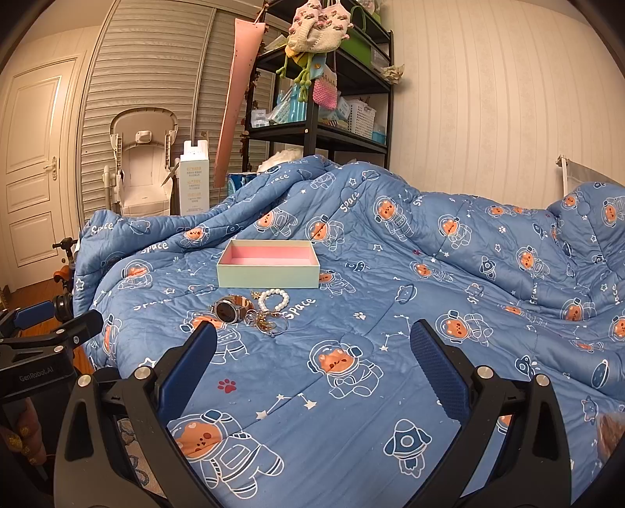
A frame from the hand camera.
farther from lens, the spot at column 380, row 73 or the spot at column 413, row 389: spot at column 380, row 73
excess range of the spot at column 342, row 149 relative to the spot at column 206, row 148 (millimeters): 759
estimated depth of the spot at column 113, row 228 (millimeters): 415
